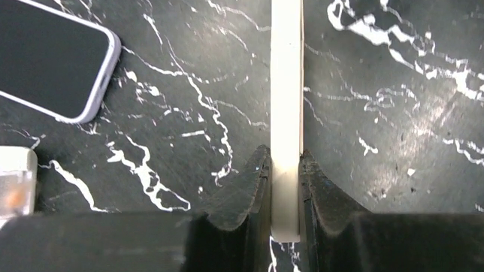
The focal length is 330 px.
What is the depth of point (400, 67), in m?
0.233
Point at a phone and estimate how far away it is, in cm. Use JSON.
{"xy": [41, 52], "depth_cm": 24.3}
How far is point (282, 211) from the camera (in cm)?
12.7
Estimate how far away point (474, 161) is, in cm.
22.5
